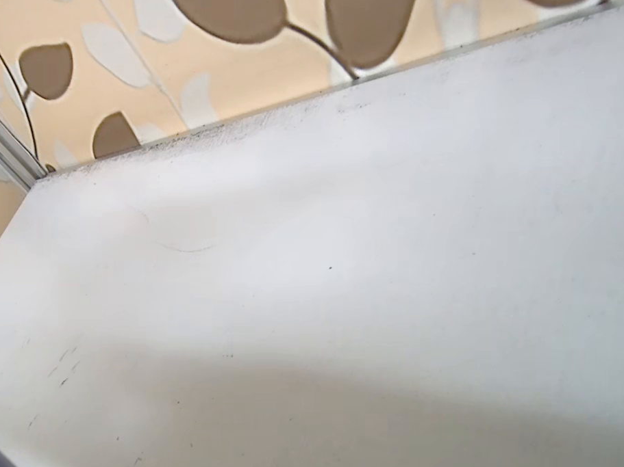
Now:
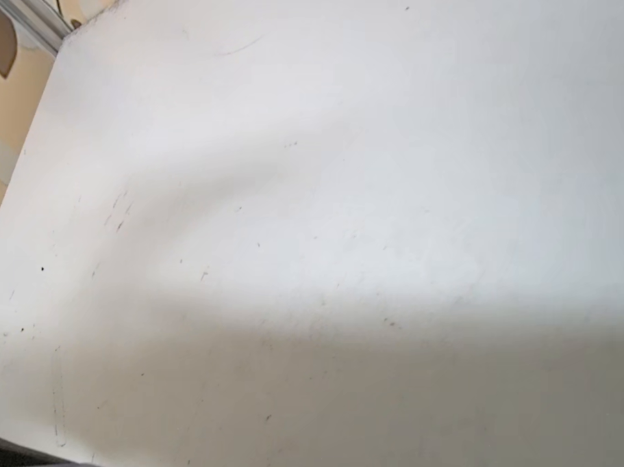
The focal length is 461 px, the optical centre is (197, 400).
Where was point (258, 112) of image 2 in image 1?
[202, 314]
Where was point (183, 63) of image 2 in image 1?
[140, 244]
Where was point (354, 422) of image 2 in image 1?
out of view
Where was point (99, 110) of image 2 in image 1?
[59, 259]
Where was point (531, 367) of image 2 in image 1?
out of view
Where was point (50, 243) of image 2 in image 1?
out of view
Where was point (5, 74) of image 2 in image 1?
out of view
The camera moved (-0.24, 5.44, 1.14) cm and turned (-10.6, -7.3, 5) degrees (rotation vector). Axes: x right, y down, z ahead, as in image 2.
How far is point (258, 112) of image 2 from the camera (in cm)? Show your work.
Match in image 1: (202, 314)
Lens distortion: small, but non-square pixels can throw off triangulation
Depth by eye: about 29.4 cm
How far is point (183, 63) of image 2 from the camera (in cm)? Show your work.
Match in image 1: (140, 244)
Lens distortion: small, but non-square pixels can throw off triangulation
Depth by eye: about 38.0 cm
